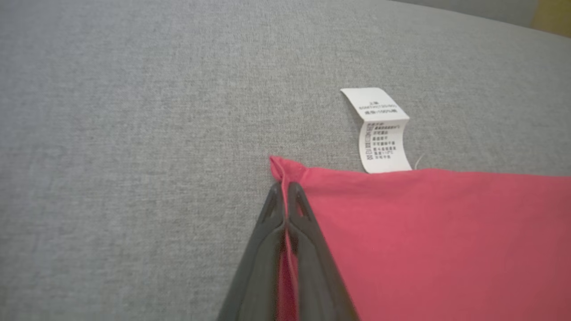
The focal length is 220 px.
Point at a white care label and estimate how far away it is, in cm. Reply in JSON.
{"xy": [381, 150], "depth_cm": 11.5}
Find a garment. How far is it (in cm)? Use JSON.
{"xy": [448, 240], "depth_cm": 10.0}
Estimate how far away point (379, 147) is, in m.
0.116
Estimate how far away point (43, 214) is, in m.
0.087
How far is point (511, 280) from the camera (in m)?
0.095
